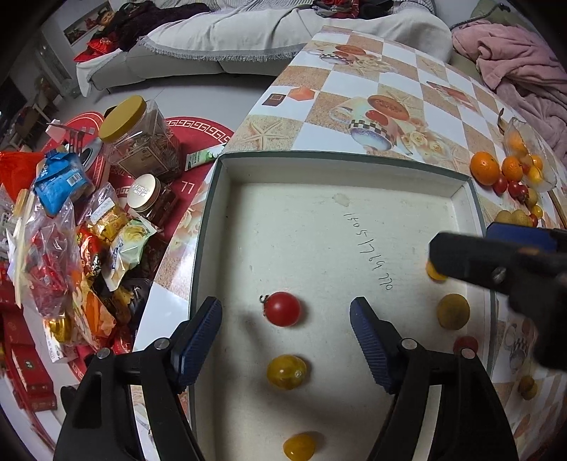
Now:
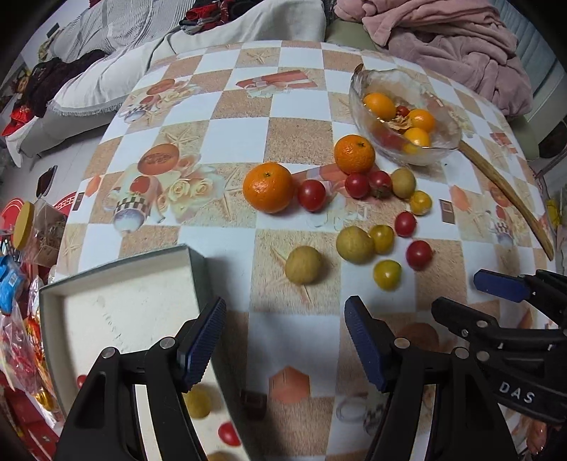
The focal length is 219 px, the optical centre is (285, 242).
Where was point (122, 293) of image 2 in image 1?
[377, 199]
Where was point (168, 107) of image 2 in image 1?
[374, 70]
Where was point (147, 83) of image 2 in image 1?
[332, 40]
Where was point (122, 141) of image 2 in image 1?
[330, 74]
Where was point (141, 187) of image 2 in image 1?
[380, 120]
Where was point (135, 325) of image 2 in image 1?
[395, 234]
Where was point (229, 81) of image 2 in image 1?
[419, 77]
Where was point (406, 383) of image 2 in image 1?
on the gripper
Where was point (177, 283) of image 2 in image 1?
[437, 209]
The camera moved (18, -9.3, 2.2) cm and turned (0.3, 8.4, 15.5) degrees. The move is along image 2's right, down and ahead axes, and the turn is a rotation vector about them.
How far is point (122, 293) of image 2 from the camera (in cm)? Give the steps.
Match in image 1: (377, 199)
Lens distortion: too large to triangulate
Estimated depth ≈ 14.8 cm
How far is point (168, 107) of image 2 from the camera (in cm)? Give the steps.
Match in image 1: (374, 70)
Lens distortion: too large to triangulate
Estimated depth ≈ 21.8 cm
